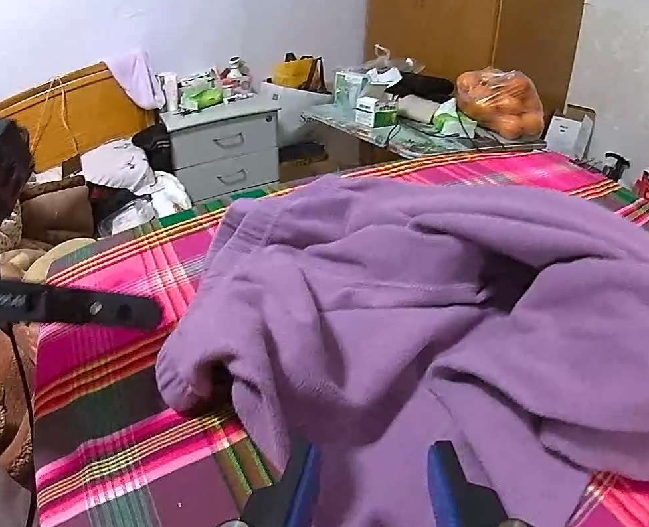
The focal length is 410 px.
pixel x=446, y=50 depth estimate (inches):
56
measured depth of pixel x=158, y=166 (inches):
52
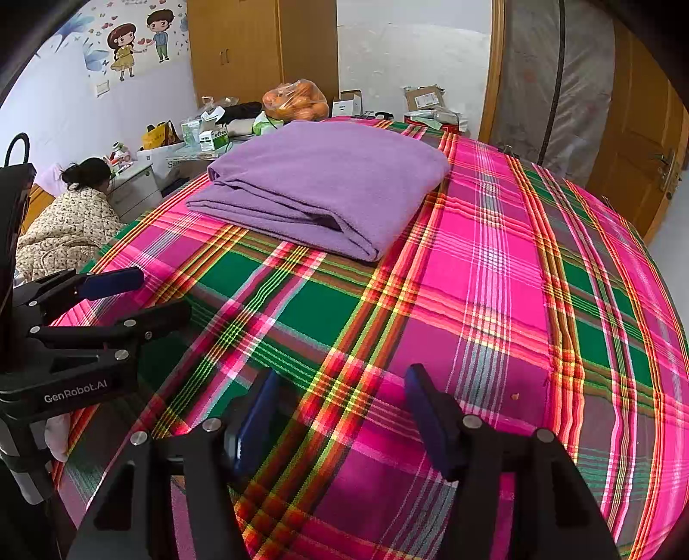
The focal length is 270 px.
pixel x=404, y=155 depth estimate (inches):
8
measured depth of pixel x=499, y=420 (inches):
4
